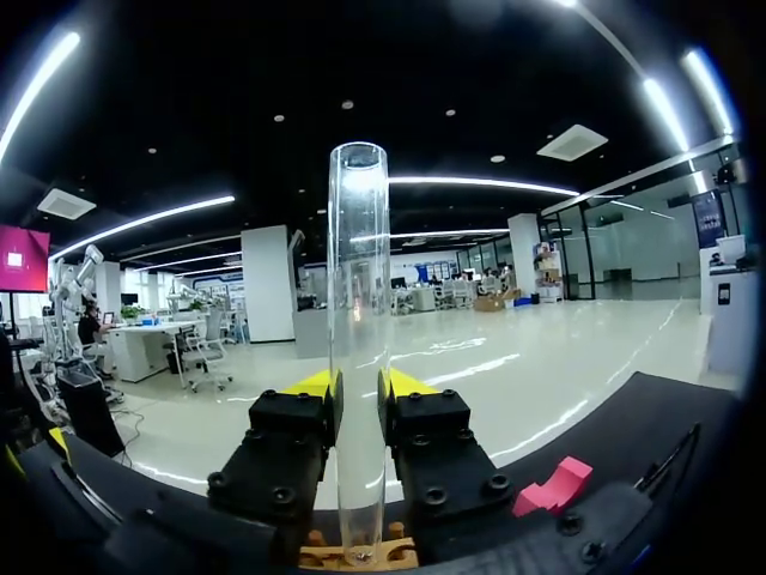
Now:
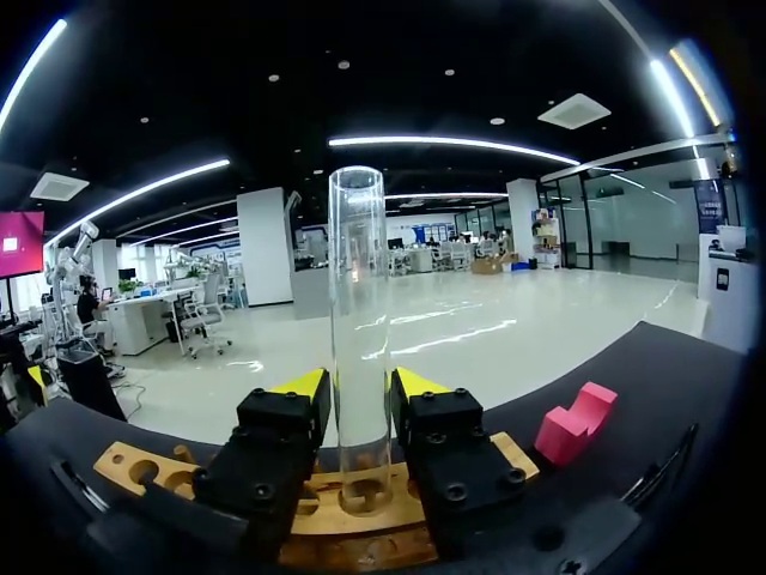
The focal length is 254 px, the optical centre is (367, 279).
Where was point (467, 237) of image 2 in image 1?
[469, 275]
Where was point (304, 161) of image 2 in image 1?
[308, 201]
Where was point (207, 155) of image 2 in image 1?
[212, 189]
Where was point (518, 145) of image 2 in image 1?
[519, 181]
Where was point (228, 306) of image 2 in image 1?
[229, 340]
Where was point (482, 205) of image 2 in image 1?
[484, 241]
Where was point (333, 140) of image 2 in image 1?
hidden
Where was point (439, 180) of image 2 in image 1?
[441, 218]
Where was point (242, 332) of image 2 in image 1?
[243, 368]
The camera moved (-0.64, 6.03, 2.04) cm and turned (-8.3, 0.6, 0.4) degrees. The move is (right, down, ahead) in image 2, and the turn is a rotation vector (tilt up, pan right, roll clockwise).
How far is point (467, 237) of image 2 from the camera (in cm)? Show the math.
Same point in image 1: (469, 275)
Lens distortion: small
With the camera's turn undone = (469, 275) rotated by (8.3, -0.6, -0.4) degrees = (467, 237)
Parallax in x = 467 − 467 = 0 px, too small to triangulate
Depth ≈ 566.8 cm
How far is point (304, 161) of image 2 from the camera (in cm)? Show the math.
Same point in image 1: (308, 201)
Lens distortion: too large to triangulate
Depth ≈ 389.8 cm
